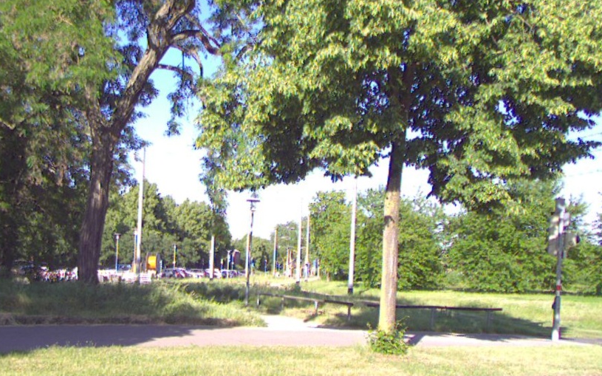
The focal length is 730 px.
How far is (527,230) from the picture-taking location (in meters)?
58.0

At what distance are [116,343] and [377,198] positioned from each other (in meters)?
51.9

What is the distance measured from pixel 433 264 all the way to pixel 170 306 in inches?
1752

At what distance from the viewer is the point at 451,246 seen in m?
61.5

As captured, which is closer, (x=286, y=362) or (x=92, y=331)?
(x=286, y=362)

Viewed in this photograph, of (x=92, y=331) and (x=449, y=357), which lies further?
(x=92, y=331)

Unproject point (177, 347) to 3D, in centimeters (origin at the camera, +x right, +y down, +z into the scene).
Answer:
(-215, 269, 1263)

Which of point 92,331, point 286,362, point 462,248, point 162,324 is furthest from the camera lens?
point 462,248

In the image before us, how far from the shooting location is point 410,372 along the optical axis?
10.9 m

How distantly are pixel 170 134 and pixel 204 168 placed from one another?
140 cm

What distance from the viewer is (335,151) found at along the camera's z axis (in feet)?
40.1

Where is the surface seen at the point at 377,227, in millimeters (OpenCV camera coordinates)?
(6030, 3198, 62665)

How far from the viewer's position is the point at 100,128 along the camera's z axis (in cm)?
2042

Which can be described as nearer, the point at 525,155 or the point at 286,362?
the point at 286,362

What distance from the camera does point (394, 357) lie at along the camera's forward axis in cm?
1258

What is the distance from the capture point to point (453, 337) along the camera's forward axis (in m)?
19.1

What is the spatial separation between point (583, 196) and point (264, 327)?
149 ft

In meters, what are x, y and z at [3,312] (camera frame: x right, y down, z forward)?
(-6.57, 2.59, 15.29)

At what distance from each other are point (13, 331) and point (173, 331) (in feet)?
11.6

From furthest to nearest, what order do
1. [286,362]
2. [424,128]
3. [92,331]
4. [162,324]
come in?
1. [162,324]
2. [424,128]
3. [92,331]
4. [286,362]

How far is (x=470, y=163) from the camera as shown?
14350 mm

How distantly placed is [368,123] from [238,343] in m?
4.73

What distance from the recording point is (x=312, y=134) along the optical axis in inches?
557
